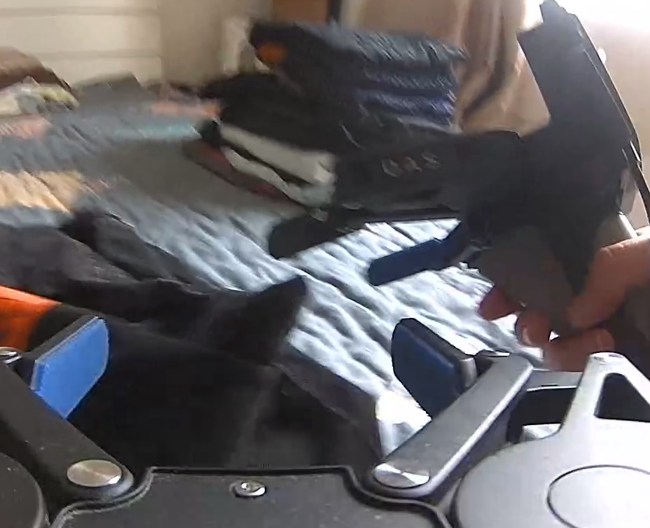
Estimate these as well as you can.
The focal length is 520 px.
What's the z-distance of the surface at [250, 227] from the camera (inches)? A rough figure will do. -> Somewhere near 25 in.
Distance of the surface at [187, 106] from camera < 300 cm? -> yes
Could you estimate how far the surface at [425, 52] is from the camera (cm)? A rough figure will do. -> Roughly 74 cm from the viewpoint.
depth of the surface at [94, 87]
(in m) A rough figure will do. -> Roughly 1.58 m from the viewpoint.
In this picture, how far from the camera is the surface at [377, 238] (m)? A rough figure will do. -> 0.64 m from the camera.
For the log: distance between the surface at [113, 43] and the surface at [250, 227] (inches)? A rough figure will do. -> Roughly 55 in.
